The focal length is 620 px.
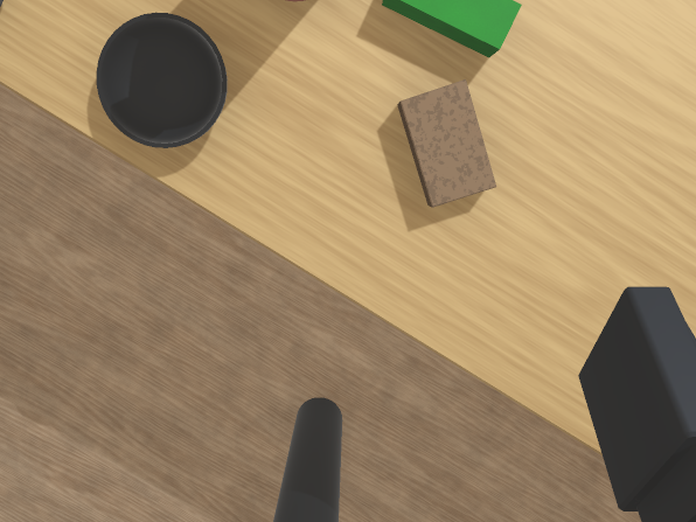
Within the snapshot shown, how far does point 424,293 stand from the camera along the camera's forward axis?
450 millimetres

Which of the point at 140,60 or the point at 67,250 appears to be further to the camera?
the point at 67,250

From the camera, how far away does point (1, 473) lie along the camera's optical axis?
123.3 centimetres

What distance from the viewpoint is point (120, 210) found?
1152mm

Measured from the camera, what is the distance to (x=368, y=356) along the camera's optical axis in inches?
46.89

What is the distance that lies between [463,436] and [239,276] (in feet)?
1.747

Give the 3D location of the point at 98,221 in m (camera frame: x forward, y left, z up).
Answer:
(1.155, 0.467, 0.074)

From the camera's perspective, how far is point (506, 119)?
16.98 inches

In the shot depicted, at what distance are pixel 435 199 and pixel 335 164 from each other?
0.075 meters

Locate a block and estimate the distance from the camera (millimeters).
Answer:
(456, 11), 390 millimeters

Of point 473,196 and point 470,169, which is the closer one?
point 470,169

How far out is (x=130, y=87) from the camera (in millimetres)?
423

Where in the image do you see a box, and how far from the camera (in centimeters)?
(446, 144), 40.8 centimeters

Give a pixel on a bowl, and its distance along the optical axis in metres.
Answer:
(161, 79), 0.425 metres

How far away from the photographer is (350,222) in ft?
1.453

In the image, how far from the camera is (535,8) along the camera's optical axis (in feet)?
1.378

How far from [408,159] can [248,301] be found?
0.790 metres

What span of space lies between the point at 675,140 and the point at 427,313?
0.684 feet

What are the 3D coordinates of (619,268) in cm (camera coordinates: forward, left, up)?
(44.6, -19.4, -0.5)
